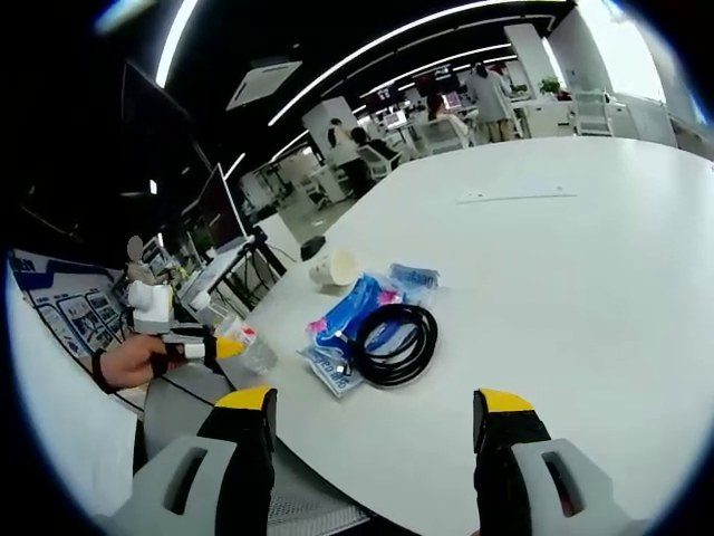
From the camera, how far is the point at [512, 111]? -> 1.85 m
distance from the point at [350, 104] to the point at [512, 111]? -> 3.07 m
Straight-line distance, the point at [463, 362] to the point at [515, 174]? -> 0.54 m
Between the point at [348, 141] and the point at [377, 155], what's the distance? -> 0.57 m
